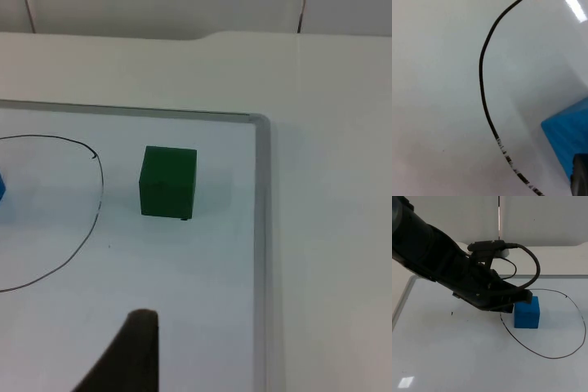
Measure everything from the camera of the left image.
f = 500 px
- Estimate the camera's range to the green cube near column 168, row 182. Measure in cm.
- 44.9 centimetres
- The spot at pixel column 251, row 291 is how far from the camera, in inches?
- 16.9 inches
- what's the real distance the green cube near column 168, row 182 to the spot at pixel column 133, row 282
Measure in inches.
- 3.7 inches
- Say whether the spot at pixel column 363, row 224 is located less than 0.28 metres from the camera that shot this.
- No
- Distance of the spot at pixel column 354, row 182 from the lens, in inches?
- 20.7 inches
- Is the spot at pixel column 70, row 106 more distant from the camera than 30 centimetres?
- Yes
